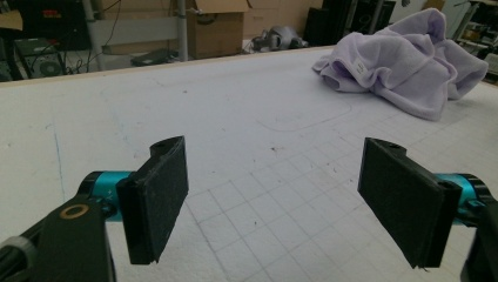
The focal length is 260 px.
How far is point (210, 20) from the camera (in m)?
2.248
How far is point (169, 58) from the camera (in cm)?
220.3
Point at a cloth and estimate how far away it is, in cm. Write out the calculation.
Location: (404, 61)
Endpoints: (372, 35), (441, 112)
Apparent size = √((441 − 372)² + (112 − 35)²) = 103 px
Real size ≈ 14.3 cm
Distance from the camera = focal length × real size / apparent size = 260 × 14.3 / 103 = 36.1 cm
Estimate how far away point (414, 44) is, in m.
0.369
